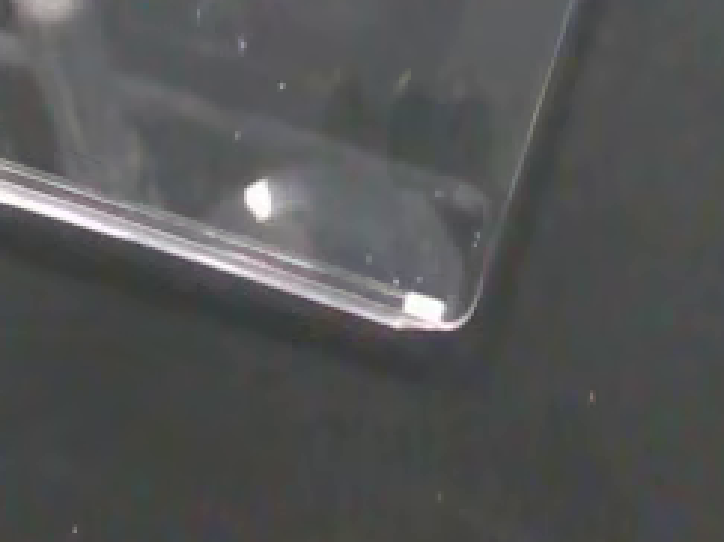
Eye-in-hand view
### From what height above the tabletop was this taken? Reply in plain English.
The camera is at 31.5 cm.

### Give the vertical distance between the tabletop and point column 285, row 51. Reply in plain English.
It's 0.0 cm up.

